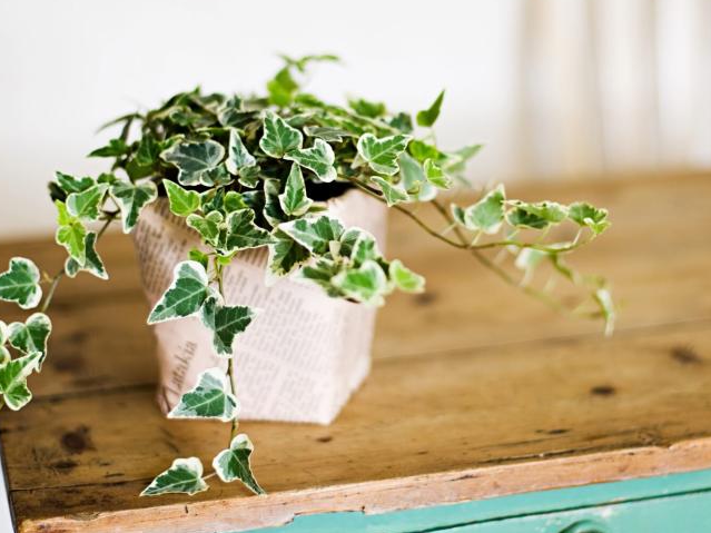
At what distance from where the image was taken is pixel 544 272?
108 centimetres

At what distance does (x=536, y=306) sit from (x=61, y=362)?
43 centimetres

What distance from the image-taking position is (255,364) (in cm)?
79

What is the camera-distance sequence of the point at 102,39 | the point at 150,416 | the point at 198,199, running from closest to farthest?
the point at 198,199, the point at 150,416, the point at 102,39

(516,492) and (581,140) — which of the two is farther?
(581,140)

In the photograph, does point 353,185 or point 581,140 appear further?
point 581,140

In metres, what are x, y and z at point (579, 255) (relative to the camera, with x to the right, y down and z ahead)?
(0.23, -0.01, 1.12)

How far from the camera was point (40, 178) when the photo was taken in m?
1.65

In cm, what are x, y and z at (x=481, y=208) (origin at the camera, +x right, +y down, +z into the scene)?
(9, -4, 75)

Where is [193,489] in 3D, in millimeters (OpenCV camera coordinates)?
(-105, 144, 710)

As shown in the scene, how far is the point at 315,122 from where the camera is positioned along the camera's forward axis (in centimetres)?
77

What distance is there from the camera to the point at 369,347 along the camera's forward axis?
2.99ft

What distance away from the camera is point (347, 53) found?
1710 mm

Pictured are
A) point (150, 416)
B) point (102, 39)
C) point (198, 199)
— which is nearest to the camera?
point (198, 199)

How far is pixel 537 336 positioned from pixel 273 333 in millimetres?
290

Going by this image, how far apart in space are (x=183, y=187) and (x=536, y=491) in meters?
0.33

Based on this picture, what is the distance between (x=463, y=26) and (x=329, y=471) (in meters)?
1.13

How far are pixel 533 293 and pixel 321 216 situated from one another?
18cm

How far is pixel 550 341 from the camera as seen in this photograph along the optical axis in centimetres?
95

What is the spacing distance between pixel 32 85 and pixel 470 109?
68 centimetres

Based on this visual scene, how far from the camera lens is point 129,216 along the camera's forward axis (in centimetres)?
75

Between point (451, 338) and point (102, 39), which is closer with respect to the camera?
point (451, 338)

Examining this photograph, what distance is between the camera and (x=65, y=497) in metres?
0.74
